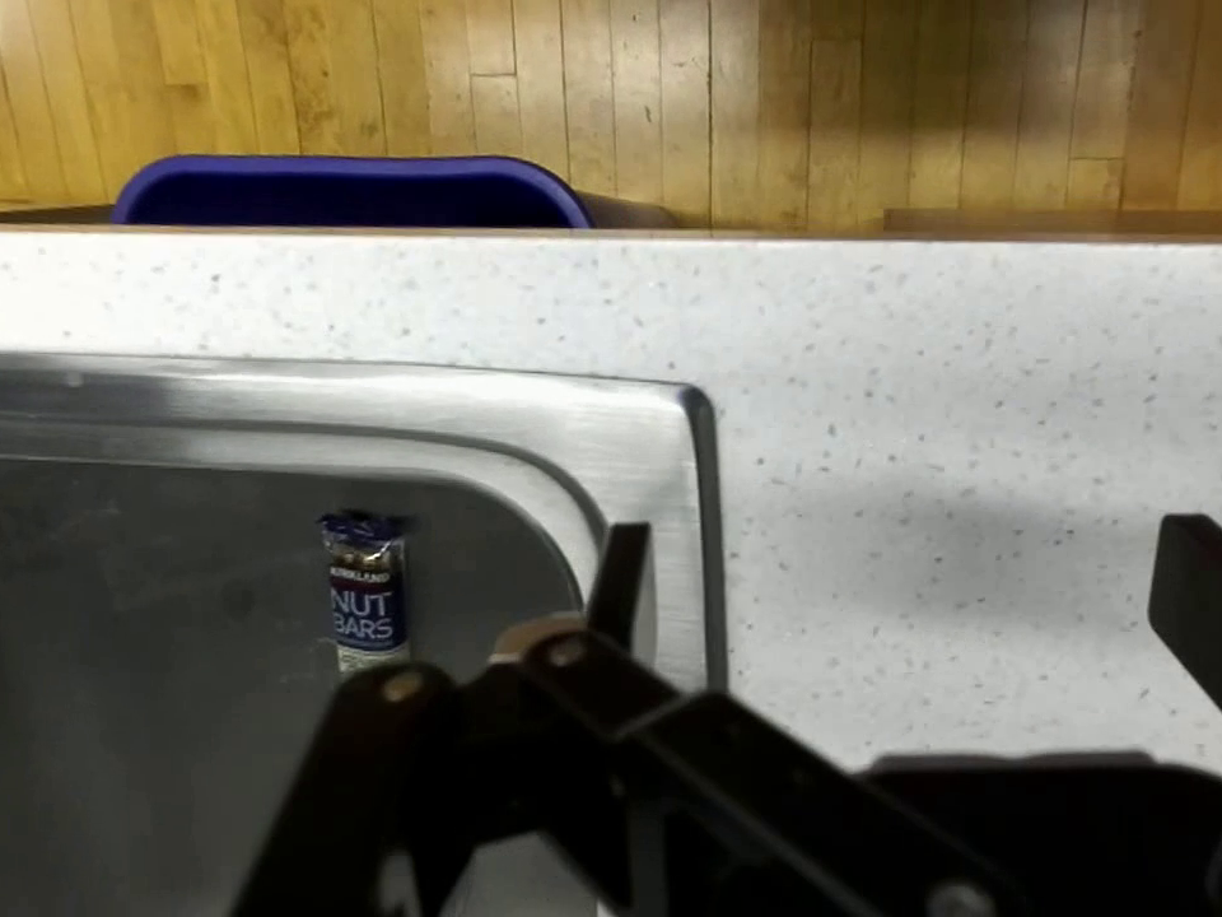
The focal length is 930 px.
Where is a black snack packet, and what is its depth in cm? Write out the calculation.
Pixel: (365, 600)
Endpoints: (329, 593), (404, 584)
Size in the image = sqrt((404 - 329)^2 + (593 - 584)^2) = 76 px
Actual size: about 3.6 cm
Distance = focal length * actual size / size in the image = 930 * 3.6 / 76 = 44.1 cm
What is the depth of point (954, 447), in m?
0.275
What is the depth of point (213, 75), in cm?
114.1
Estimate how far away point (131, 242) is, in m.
0.297
